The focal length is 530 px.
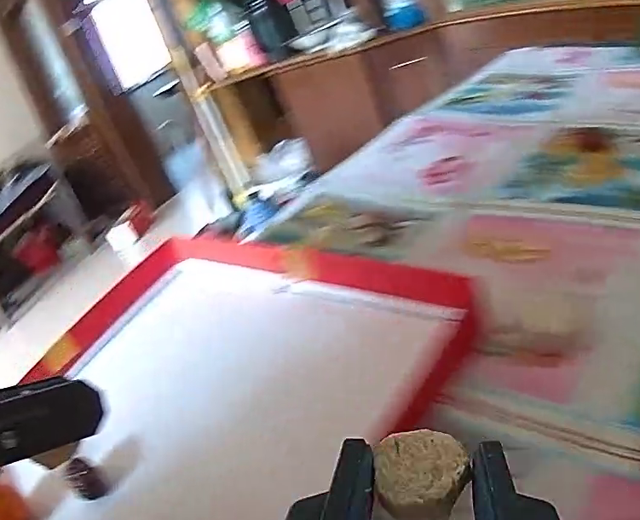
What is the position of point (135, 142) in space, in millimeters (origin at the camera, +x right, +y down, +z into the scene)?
(-1350, -856, 3592)

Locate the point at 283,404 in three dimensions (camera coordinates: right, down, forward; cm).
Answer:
(-1.9, 6.8, 24.4)

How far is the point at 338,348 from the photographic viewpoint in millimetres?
265

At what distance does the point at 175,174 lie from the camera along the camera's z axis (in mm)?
3888

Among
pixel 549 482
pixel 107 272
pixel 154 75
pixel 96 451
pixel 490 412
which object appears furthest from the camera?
pixel 154 75

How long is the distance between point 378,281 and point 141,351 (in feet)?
0.554

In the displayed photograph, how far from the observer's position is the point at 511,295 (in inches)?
9.91

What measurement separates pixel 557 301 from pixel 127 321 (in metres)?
0.295

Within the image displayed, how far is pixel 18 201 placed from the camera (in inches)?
126.13

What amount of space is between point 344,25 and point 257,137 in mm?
796

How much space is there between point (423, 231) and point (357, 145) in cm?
138.6

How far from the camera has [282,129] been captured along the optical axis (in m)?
2.237

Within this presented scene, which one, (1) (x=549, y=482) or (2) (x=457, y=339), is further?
(2) (x=457, y=339)

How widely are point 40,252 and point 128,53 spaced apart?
2.055 meters

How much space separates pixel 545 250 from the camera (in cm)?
27.1

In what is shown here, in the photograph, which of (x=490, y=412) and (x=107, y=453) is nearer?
(x=490, y=412)

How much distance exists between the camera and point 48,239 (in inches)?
152.44

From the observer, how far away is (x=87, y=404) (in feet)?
0.470

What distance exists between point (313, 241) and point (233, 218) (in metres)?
2.122

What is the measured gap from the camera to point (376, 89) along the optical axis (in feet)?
4.928

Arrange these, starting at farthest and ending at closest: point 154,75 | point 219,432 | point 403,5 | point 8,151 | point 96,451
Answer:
point 154,75 → point 8,151 → point 403,5 → point 96,451 → point 219,432

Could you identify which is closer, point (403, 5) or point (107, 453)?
point (107, 453)

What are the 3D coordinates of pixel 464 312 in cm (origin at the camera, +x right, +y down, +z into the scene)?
(6.1, 2.2, 21.5)
